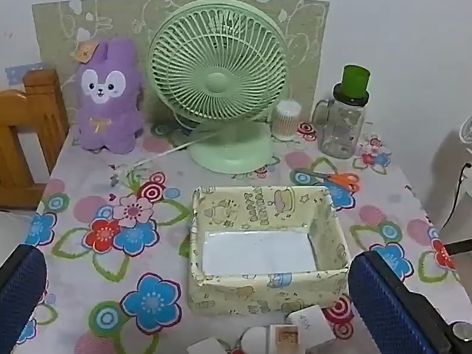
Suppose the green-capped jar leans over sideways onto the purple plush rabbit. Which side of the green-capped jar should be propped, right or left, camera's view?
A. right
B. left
B
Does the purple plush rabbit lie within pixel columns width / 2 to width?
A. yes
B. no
B
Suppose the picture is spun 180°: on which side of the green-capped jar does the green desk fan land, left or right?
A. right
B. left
A
